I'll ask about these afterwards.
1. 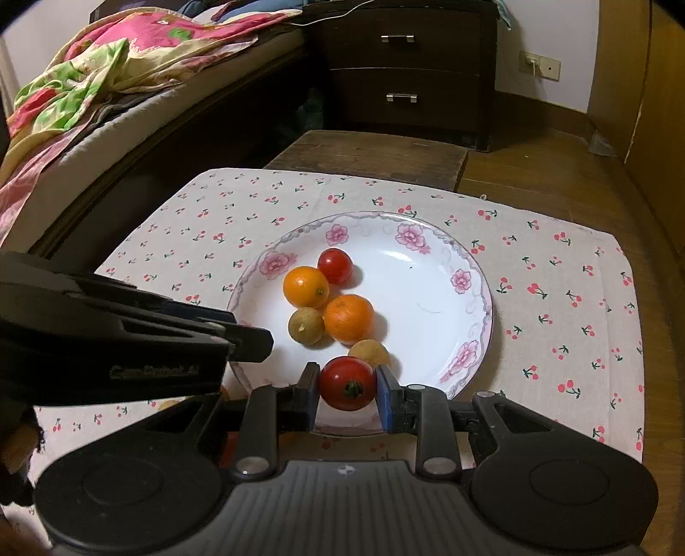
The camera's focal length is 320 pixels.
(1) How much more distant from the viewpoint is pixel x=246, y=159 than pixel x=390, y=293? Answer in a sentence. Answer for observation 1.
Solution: Relative to pixel x=390, y=293, pixel x=246, y=159 is further back by 437 mm.
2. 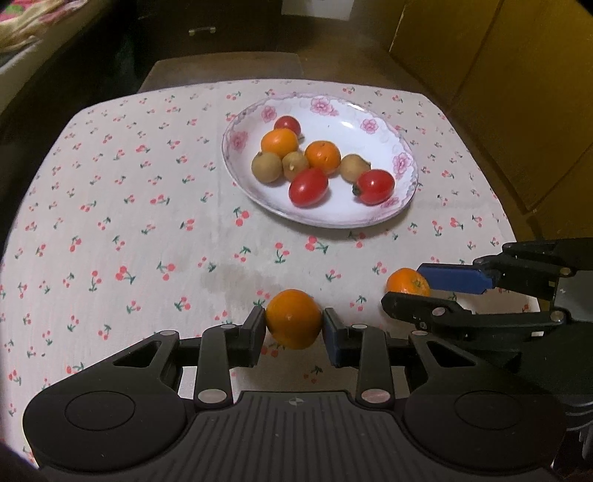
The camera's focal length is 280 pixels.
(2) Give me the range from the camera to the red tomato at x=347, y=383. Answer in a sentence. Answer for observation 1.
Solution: The photo places the red tomato at x=347, y=383 at a depth of 131 mm.
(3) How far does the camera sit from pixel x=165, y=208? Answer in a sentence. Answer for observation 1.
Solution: From the look of it, pixel x=165, y=208 is 394 mm from the camera.
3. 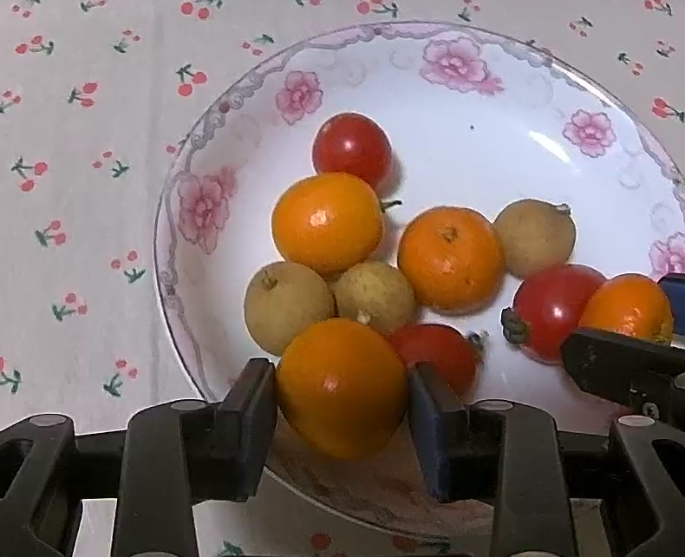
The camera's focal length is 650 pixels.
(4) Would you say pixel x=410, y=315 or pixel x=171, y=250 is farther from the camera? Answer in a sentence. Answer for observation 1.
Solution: Of the pair pixel x=410, y=315 and pixel x=171, y=250, the one farther out is pixel x=171, y=250.
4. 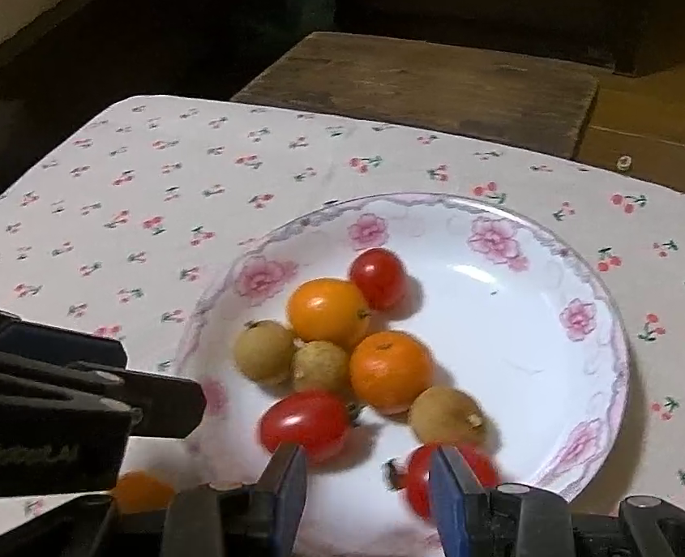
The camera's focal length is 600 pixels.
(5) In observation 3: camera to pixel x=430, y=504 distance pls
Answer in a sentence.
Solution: The distance between the lens and pixel x=430, y=504 is 170 mm.
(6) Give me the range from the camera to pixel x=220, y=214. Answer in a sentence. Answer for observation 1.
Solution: The estimated depth of pixel x=220, y=214 from the camera is 362 mm.
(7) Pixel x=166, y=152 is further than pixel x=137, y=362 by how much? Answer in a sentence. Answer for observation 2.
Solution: Taking pixel x=137, y=362 as the reference, pixel x=166, y=152 is farther away by 187 mm.
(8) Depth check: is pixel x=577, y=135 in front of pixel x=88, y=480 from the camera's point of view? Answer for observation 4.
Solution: no
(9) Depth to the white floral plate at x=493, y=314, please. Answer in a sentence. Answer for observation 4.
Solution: The white floral plate at x=493, y=314 lies at roughly 275 mm from the camera.
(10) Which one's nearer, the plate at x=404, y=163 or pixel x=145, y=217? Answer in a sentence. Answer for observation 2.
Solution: Depth-wise, of the plate at x=404, y=163 and pixel x=145, y=217, the nearer is pixel x=145, y=217.
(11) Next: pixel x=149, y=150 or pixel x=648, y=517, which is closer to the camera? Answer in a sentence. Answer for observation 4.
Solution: Of pixel x=149, y=150 and pixel x=648, y=517, the camera is closer to pixel x=648, y=517.
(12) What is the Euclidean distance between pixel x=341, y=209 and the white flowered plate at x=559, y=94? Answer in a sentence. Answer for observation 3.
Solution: The direct distance between pixel x=341, y=209 and the white flowered plate at x=559, y=94 works out to 107 mm.
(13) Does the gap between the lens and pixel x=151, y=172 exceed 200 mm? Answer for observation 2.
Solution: yes
